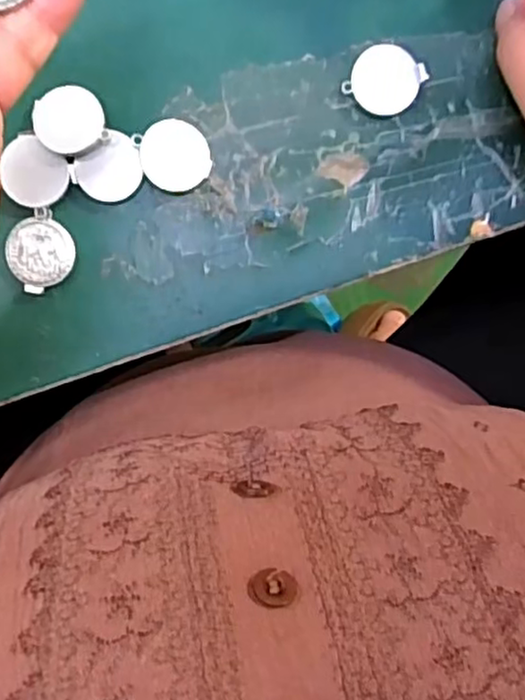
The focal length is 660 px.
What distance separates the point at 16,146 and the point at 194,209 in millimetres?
79

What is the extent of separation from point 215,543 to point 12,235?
179mm

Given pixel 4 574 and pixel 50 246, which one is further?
pixel 50 246

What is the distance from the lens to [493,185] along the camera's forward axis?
0.308 meters

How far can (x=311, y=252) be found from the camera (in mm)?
308

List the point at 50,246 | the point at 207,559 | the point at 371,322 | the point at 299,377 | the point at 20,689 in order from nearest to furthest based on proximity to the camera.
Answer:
the point at 20,689 → the point at 207,559 → the point at 50,246 → the point at 299,377 → the point at 371,322

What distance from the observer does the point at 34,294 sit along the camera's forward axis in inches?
11.97

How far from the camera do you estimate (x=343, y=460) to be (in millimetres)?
227

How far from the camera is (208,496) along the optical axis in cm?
21.0

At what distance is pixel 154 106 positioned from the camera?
0.304 metres

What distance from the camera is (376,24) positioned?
30.5 centimetres

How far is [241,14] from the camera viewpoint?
1.000 ft

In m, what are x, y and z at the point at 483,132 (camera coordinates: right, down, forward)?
(0.100, -0.096, 0.307)

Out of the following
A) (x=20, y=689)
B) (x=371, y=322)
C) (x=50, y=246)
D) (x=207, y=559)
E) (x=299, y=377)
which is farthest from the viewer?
(x=371, y=322)

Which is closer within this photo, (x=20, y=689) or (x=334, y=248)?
(x=20, y=689)

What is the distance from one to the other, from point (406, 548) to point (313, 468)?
1.67 inches

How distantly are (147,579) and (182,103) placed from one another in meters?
0.210

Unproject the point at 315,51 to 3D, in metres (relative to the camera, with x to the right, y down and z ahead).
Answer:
(0.024, -0.128, 0.304)

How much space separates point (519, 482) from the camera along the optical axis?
0.220 meters

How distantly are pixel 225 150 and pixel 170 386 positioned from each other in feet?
0.392

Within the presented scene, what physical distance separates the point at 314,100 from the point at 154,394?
16.0cm

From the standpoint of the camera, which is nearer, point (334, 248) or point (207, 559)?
point (207, 559)

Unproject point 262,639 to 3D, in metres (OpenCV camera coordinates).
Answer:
(0.000, 0.080, 0.173)
